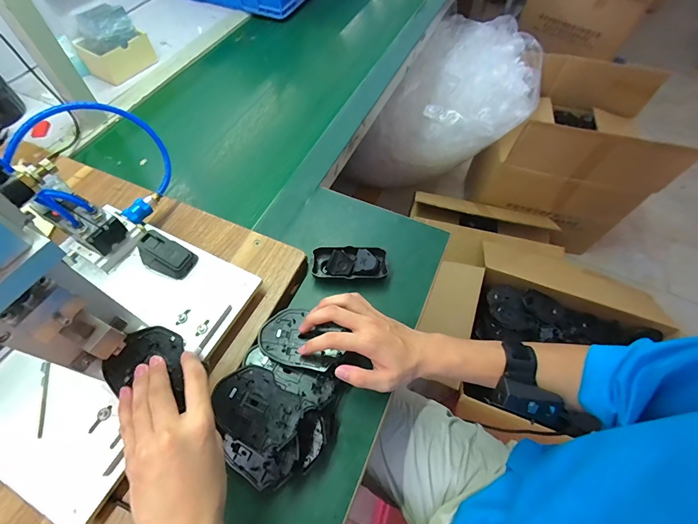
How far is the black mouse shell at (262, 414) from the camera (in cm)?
38.5
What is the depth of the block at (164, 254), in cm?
44.1
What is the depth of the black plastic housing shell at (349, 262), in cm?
50.9
